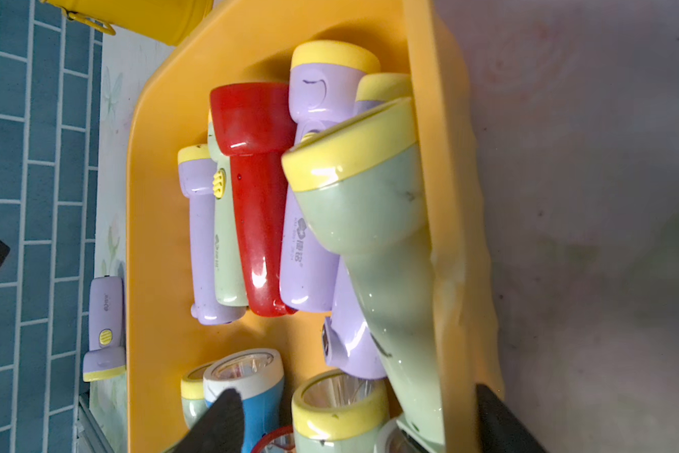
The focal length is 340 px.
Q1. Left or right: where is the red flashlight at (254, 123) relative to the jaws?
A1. Left

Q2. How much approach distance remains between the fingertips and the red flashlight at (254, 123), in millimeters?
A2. 109 mm

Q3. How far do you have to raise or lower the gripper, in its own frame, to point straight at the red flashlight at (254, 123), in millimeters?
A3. Up 44 mm

